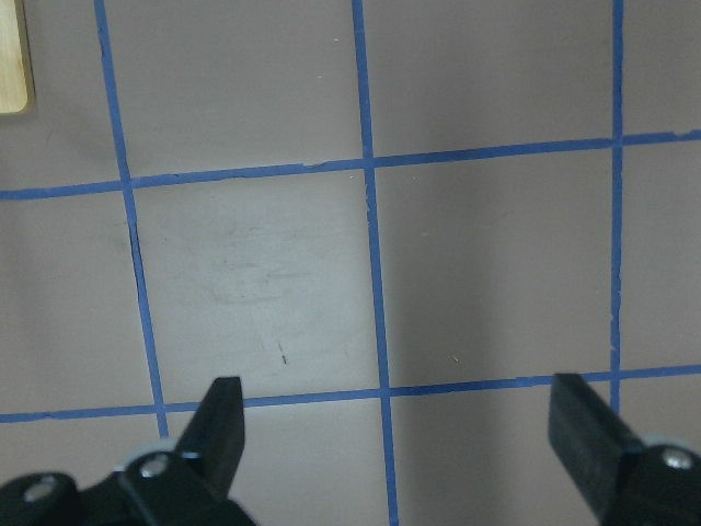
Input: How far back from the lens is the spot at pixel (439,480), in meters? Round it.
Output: 0.55 m
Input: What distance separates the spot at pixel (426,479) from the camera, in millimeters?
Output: 554 mm
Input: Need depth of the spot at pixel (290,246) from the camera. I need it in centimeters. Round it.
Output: 51 cm
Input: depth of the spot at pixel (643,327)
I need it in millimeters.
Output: 521 mm
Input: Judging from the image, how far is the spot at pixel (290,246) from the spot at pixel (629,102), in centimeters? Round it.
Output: 35 cm
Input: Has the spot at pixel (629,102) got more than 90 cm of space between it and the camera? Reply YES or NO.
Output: NO
